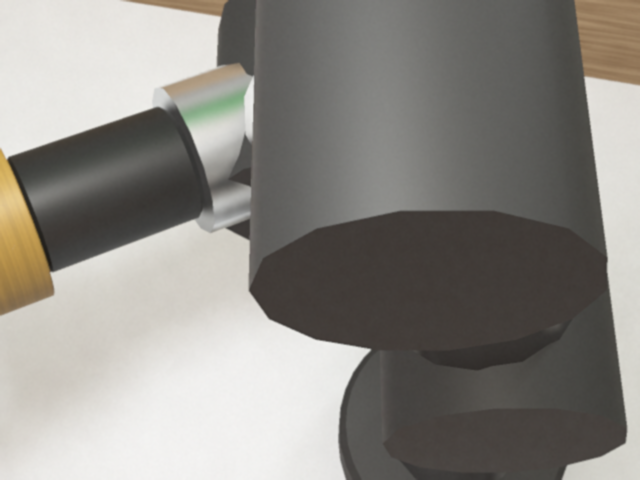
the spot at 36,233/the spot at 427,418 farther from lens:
The spot at 36,233.
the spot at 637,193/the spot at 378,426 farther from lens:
The spot at 637,193.
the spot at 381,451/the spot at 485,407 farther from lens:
The spot at 381,451.
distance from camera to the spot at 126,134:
20 in.
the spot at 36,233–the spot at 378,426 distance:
9 in.
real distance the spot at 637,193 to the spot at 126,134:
14 in.
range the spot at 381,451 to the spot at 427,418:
8 in.
